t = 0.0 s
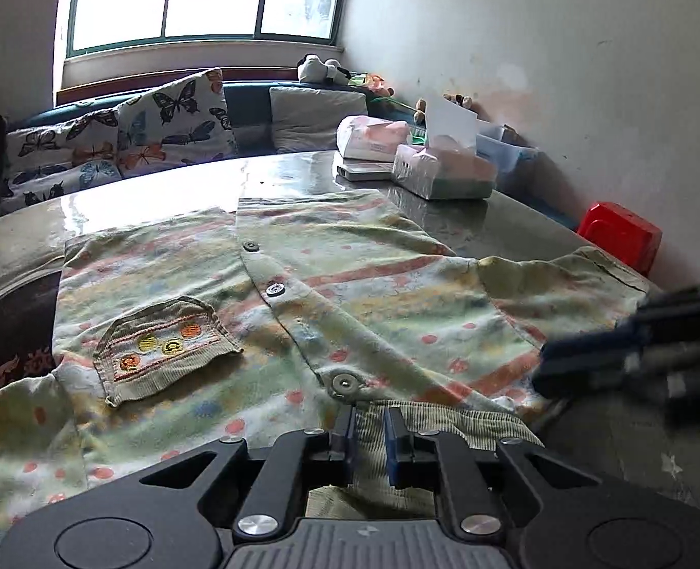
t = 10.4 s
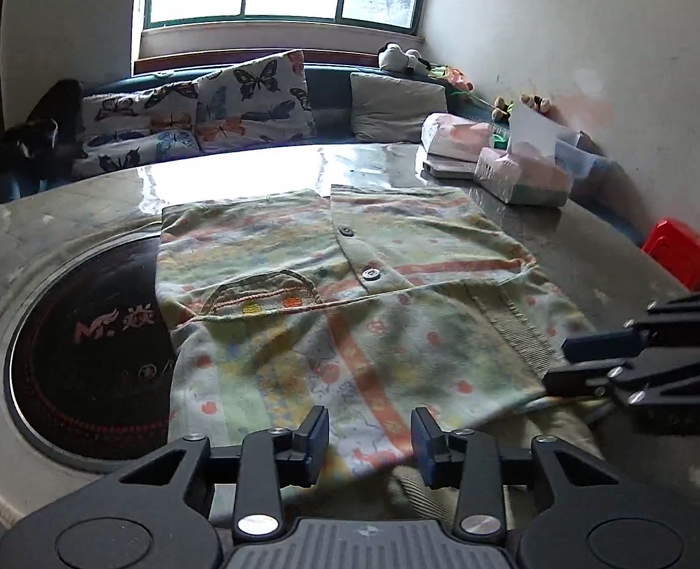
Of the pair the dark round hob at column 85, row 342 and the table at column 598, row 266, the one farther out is the table.
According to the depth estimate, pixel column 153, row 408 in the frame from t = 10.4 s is 18.3 cm from the camera.
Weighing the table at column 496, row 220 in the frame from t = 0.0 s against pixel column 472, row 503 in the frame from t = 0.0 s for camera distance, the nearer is pixel column 472, row 503 in the frame from t = 0.0 s.
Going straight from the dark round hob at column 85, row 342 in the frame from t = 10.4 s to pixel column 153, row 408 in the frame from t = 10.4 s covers 8.6 cm.
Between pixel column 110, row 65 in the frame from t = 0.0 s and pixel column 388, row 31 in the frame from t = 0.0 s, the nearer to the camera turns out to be pixel column 110, row 65 in the frame from t = 0.0 s.
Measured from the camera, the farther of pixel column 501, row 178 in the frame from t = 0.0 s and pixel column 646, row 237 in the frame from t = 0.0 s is pixel column 501, row 178 in the frame from t = 0.0 s.
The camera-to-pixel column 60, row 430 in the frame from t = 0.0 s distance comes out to 14.2 cm.
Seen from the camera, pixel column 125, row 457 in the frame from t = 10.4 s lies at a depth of 15.6 cm.
